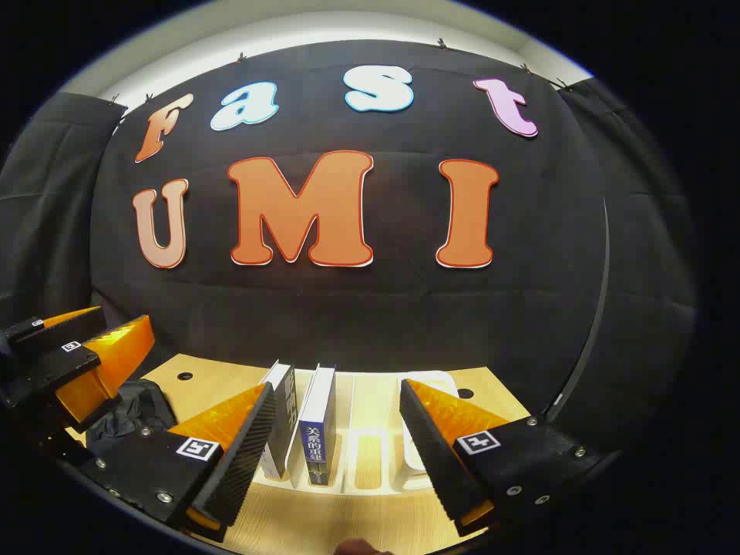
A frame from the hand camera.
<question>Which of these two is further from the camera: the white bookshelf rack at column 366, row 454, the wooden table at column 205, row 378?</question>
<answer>The wooden table.</answer>
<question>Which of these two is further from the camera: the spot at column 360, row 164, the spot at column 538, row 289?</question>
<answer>The spot at column 538, row 289.</answer>
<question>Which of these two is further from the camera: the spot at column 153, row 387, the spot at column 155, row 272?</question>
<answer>The spot at column 155, row 272.</answer>
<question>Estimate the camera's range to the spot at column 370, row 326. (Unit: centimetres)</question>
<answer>64.8 cm.</answer>
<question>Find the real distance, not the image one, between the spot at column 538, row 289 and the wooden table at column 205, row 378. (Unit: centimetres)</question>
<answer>107.9 cm.</answer>
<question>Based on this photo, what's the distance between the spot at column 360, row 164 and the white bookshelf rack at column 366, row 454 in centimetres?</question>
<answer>71.0 cm.</answer>
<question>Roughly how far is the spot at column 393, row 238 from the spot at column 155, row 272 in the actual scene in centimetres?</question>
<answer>74.3 cm.</answer>
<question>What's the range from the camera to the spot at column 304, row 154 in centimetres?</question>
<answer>51.1 cm.</answer>
